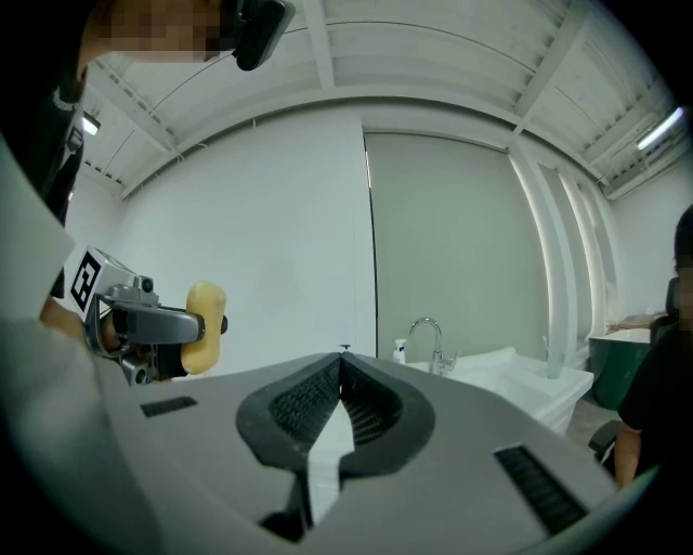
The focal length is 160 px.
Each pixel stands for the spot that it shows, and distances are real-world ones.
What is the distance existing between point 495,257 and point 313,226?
122.0 centimetres

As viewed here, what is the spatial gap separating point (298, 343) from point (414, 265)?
781 millimetres

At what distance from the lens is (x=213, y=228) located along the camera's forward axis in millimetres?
921

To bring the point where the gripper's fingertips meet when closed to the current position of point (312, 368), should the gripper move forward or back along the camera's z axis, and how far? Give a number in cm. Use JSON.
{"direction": "back", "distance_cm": 2.2}

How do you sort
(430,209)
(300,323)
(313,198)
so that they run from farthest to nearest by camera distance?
(430,209) → (313,198) → (300,323)

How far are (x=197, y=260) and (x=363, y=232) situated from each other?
1.111 meters

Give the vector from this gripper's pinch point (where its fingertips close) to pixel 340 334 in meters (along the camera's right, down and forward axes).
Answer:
(-0.014, 0.226, 0.635)

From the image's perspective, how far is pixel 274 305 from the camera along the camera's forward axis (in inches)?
31.23

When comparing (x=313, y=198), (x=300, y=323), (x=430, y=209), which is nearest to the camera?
(x=300, y=323)

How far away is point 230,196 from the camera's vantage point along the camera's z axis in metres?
0.951

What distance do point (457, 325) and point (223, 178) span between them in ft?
6.438

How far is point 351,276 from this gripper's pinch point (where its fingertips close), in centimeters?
67.6

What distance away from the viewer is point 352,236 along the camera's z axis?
812mm

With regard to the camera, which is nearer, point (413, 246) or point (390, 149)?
point (413, 246)

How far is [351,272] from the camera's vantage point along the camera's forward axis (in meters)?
0.783

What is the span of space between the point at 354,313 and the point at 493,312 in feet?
3.083

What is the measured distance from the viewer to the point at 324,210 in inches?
33.52

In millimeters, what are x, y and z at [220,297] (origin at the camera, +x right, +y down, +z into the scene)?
(-132, 24, 149)

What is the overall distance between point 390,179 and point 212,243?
4.243 feet

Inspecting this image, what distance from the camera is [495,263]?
890 millimetres

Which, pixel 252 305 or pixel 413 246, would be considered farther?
pixel 413 246

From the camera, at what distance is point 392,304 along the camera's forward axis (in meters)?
0.921

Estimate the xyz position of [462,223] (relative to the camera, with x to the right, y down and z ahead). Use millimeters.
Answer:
(806, -350, 951)

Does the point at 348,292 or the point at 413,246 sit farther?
the point at 413,246

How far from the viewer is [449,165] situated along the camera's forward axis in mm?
1026

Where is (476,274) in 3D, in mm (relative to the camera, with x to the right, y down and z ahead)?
(857, -1, 895)

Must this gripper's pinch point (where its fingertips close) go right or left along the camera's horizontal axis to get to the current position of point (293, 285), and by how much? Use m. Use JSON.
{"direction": "left", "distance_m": 0.249}
